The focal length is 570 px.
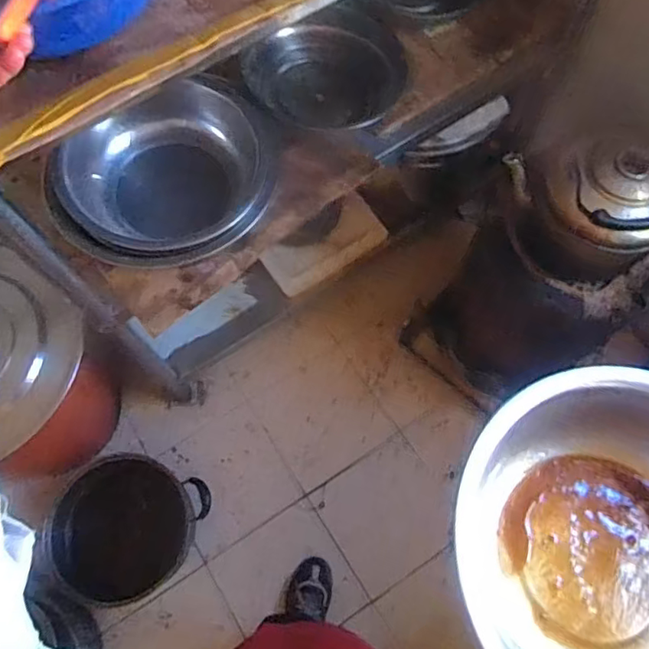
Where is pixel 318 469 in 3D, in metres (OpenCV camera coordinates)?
(-0.016, 0.394, 1.534)

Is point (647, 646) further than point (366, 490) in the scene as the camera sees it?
No

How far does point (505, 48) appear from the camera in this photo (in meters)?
1.245

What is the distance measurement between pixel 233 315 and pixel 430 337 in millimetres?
557

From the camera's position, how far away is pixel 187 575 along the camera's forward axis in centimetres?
139.7

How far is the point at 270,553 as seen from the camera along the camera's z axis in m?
1.431

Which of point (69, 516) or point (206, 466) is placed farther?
point (206, 466)

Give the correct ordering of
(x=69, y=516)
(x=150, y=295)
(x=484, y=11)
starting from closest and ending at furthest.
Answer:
(x=150, y=295), (x=484, y=11), (x=69, y=516)

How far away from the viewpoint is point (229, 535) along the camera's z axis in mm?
1437

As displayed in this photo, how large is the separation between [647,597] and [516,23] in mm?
1122

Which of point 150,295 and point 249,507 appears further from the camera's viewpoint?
point 249,507

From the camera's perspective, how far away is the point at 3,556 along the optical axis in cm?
30.1

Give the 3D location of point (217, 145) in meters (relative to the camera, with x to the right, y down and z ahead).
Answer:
(-0.189, -0.319, 1.003)

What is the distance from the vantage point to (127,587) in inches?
53.35

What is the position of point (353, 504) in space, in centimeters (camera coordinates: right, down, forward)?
(8.0, 48.8, 153.1)

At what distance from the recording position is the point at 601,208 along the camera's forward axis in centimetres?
89.0

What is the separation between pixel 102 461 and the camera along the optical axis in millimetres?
1370

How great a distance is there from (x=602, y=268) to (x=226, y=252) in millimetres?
694

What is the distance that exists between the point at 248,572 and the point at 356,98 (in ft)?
3.829

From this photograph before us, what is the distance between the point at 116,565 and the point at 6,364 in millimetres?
572

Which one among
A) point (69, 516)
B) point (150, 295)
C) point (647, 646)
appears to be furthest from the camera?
point (69, 516)

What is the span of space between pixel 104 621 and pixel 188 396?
564 millimetres

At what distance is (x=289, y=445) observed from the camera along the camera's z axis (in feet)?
5.102
